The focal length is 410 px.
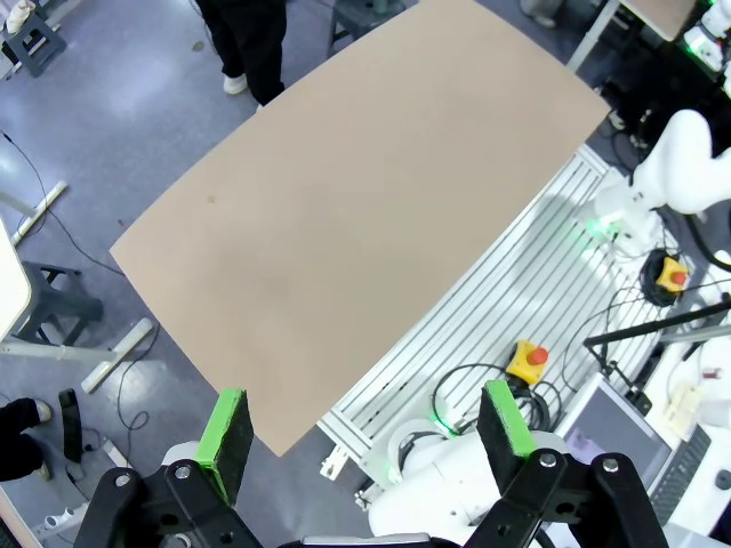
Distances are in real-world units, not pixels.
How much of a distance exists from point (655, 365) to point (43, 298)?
2.105 m

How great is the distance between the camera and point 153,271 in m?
0.823

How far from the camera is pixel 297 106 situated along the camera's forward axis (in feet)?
2.980

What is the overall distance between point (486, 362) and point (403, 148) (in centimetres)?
52.4

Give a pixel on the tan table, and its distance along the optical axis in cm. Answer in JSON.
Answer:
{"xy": [354, 216], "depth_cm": 85.1}

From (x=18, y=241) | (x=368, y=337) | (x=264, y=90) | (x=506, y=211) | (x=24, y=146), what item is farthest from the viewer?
(x=24, y=146)

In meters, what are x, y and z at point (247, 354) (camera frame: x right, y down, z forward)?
(-0.231, 0.144, 0.790)

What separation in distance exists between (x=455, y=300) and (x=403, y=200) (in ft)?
0.885

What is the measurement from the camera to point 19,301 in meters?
0.801

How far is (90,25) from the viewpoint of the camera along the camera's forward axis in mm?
2112

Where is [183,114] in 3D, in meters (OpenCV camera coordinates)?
(-0.950, -0.877, 1.915)

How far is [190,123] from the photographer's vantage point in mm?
1903

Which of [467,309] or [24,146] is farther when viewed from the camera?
[24,146]

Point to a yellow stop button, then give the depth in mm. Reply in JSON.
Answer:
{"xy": [527, 361], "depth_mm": 864}

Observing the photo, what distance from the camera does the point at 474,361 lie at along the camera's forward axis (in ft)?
3.051

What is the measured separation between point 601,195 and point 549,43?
5.489ft

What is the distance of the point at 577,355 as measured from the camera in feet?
3.069

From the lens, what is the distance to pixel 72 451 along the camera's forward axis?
1.558m

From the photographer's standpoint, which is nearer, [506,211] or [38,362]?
[506,211]
